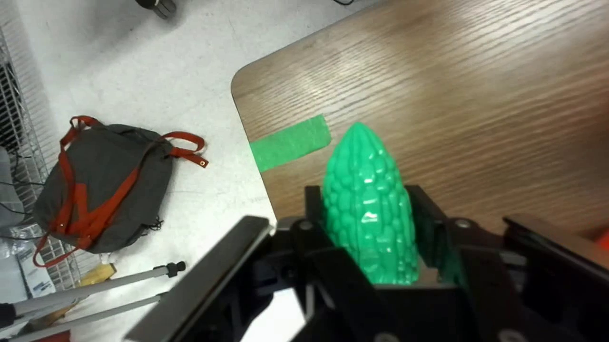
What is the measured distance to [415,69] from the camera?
24.2cm

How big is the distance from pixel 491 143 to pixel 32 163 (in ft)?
4.56

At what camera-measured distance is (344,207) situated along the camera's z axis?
14.2 centimetres

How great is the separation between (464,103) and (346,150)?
0.13 metres

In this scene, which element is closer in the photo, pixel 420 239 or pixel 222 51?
pixel 420 239

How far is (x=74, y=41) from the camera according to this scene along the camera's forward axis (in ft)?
3.71

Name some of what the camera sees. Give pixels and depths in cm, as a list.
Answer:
- table (466,119): 23.4 cm

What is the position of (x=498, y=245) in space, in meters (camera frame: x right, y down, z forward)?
(0.066, 0.025, 0.119)

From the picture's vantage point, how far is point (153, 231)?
42.35 inches

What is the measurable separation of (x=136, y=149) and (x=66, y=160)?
0.644 feet

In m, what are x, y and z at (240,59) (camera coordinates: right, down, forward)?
(-0.183, -0.322, 0.991)

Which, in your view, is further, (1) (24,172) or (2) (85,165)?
(1) (24,172)

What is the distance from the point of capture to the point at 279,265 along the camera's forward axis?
0.383 feet

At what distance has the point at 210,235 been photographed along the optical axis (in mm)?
1027

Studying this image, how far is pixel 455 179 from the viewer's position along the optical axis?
9.25 inches

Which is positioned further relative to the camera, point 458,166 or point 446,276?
point 458,166

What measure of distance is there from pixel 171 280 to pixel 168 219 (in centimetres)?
18.4

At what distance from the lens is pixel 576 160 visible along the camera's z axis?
0.22 m
